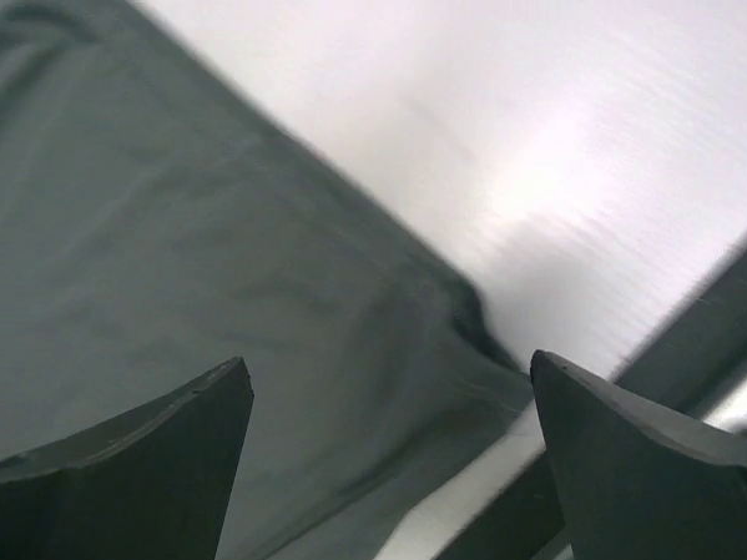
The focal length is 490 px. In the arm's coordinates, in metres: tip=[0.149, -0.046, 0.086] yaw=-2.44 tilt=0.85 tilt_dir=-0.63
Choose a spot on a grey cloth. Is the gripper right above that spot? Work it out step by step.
Grey cloth: pixel (176, 240)
Going straight down, the gripper lands at: (438, 333)
Error right in the image ≈ -0.144 m
Error up in the image ≈ 0.047 m
Image right, in the arm's axes = (cos(yaw), sin(yaw)) = (cos(-2.44), sin(-2.44)) = (-0.764, -0.645)
Image up, in the arm's axes = (-sin(yaw), cos(yaw)) = (0.645, -0.764)
Move = error right × image right + error up × image up = -0.144 × (-0.764, -0.645) + 0.047 × (0.645, -0.764) = (0.140, 0.057) m
Goal = tip + move = (0.149, -0.046) + (0.140, 0.057) = (0.289, 0.011) m
Length of the move = √(0.140² + 0.057²) = 0.151 m
Lined up (within 0.02 m)? 0.151 ≥ 0.02, so no
